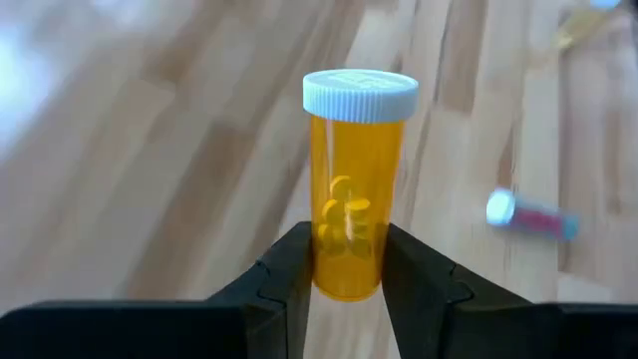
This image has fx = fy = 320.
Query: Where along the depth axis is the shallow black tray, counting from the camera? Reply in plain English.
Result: I don't see the shallow black tray anywhere in the frame.
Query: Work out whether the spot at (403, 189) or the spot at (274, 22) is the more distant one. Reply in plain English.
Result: Ranking the spot at (403, 189) and the spot at (274, 22) by depth, the farther comes out as the spot at (274, 22).
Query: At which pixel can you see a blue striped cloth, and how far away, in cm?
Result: I don't see the blue striped cloth anywhere in the frame.
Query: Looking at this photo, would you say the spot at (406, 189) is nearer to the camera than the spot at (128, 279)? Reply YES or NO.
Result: NO
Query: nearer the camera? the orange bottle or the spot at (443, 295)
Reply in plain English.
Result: Of the two, the orange bottle and the spot at (443, 295), the one nearest the camera is the spot at (443, 295).
